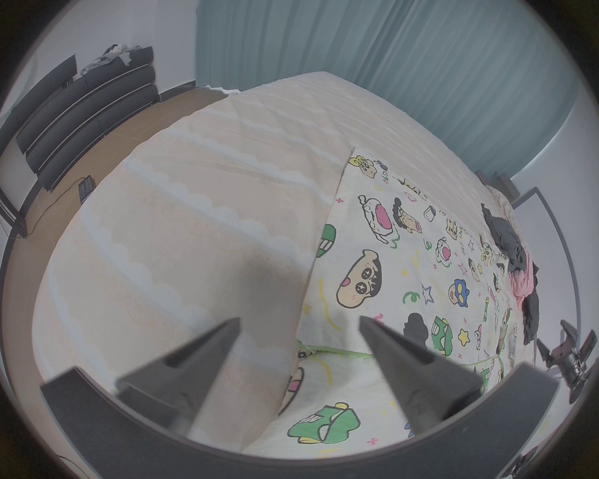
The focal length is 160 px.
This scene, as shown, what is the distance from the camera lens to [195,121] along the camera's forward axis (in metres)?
0.183

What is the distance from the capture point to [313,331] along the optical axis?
3.94 inches

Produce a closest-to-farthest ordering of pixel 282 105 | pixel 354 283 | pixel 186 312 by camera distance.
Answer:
1. pixel 186 312
2. pixel 354 283
3. pixel 282 105

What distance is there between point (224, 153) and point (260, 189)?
71 millimetres

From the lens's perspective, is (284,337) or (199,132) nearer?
(284,337)

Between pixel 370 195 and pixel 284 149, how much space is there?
0.121 m

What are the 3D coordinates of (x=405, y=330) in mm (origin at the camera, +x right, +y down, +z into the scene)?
(91, 78, 111)

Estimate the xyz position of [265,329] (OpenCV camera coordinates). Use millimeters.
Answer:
(-22, 60, 99)

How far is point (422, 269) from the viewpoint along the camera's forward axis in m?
0.154

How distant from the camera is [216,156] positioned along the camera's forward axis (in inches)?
6.21

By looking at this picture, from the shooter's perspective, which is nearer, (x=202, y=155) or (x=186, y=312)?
(x=186, y=312)

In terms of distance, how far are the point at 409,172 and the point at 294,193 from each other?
25.6 cm

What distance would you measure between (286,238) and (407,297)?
12.4cm

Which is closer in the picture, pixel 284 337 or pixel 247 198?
pixel 284 337

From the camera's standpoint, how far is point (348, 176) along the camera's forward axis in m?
0.187

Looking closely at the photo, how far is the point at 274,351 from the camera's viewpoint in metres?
0.093

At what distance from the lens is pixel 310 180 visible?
6.77 inches

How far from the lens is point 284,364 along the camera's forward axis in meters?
0.089

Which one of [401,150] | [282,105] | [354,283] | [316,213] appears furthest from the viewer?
[401,150]

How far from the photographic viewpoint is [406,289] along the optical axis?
13.2cm

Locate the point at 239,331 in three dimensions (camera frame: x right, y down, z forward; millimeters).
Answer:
(-38, 59, 92)

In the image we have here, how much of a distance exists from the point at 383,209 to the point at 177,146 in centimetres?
25.9

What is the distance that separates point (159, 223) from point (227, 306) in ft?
0.295
